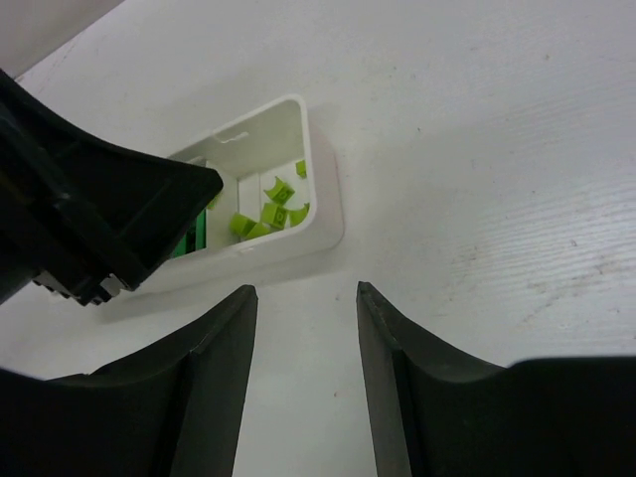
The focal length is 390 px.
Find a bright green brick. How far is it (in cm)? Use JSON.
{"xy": [274, 214], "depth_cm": 29.8}
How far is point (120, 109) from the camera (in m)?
0.483
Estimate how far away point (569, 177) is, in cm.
22.1
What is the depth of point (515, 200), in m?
0.232
